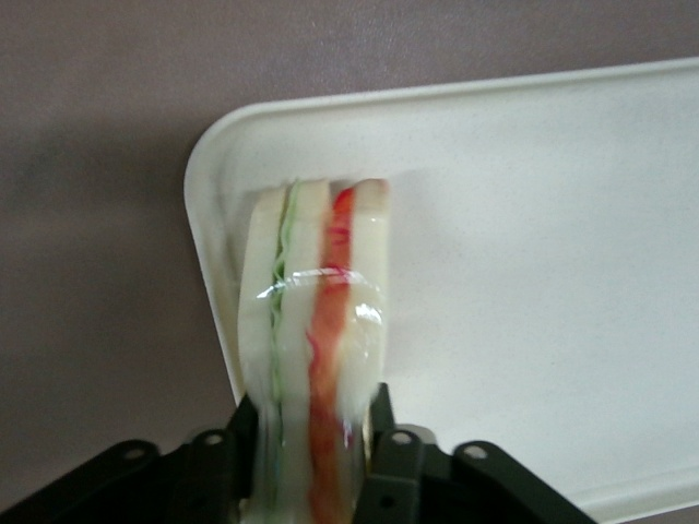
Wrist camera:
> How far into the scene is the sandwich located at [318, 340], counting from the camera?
around 0.128 m
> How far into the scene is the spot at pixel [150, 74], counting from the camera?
around 0.152 m
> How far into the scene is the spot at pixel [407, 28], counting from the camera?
around 0.162 m
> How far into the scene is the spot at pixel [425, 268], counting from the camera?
around 0.197 m
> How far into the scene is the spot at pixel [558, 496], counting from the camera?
around 0.093 m
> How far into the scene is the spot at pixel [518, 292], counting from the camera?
around 0.210 m
